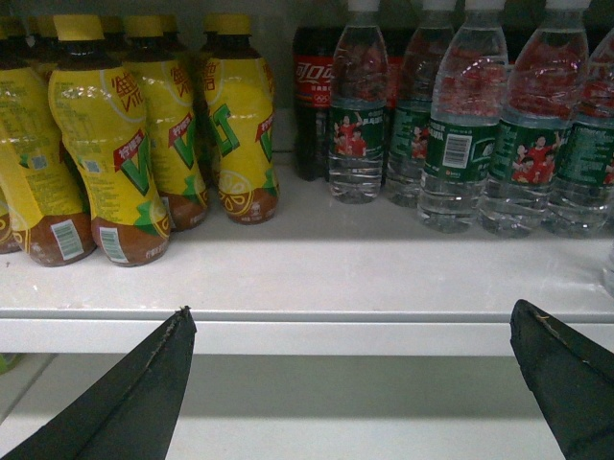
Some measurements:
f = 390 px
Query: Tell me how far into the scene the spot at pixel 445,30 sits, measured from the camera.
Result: 37.3 cm
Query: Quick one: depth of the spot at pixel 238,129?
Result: 36.5 cm
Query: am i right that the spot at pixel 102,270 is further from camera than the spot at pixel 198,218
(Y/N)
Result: N
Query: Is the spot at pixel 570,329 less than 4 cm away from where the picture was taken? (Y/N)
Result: N
